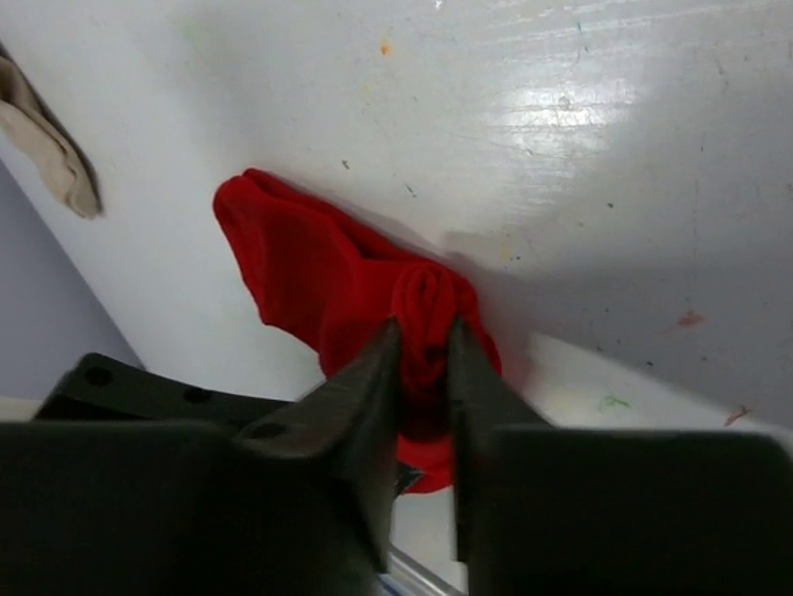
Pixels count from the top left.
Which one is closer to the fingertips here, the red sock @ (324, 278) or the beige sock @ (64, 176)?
The red sock.
